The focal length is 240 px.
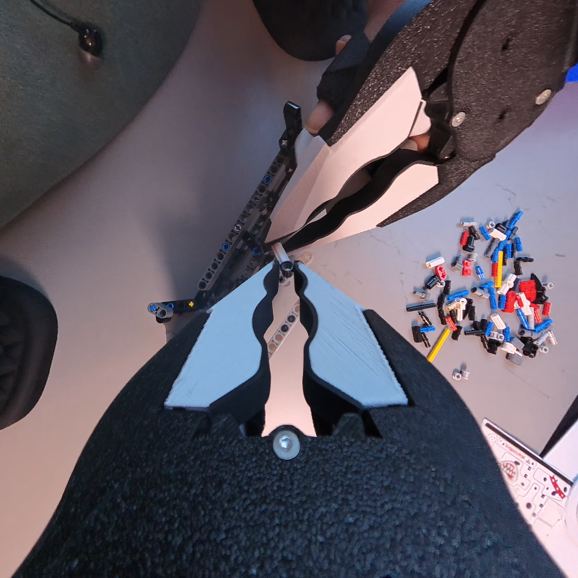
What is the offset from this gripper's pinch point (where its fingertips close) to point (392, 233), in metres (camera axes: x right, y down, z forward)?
(0.107, -0.044, 0.099)

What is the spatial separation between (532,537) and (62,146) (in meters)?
0.33

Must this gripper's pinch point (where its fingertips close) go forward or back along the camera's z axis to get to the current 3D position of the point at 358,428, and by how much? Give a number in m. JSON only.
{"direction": "back", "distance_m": 0.095}

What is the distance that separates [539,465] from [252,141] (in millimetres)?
452

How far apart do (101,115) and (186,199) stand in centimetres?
9.6

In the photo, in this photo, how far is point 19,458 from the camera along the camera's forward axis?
203 millimetres

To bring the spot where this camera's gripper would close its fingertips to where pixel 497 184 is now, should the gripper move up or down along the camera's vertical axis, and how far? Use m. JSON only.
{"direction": "up", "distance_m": 0.101}

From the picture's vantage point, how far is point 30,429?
8.06 inches

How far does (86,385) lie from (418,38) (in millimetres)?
310

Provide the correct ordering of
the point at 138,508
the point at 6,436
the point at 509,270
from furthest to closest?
the point at 509,270, the point at 6,436, the point at 138,508

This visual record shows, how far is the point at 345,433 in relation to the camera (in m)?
0.06

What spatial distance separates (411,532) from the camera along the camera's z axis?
4.1 centimetres

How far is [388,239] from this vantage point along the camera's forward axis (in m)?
0.25

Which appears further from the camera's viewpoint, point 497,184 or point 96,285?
point 497,184

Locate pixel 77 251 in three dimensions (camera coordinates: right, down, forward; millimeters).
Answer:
(-186, -33, 214)

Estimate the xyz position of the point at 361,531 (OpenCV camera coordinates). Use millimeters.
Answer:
(12, 41, 41)

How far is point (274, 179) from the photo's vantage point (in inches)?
6.83

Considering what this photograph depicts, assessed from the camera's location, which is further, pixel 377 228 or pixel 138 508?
pixel 377 228

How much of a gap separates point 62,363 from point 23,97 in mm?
203

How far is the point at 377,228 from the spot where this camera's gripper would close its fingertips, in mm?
141

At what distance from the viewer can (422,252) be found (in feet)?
0.84

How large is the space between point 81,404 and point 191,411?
22.5cm

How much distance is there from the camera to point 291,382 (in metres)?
0.23

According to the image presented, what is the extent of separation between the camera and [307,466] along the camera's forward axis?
1.91 inches

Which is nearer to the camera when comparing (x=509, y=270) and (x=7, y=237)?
(x=7, y=237)

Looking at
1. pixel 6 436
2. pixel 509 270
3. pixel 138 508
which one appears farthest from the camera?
pixel 509 270

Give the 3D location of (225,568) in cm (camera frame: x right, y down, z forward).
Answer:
(-1.0, 4.3, 3.7)
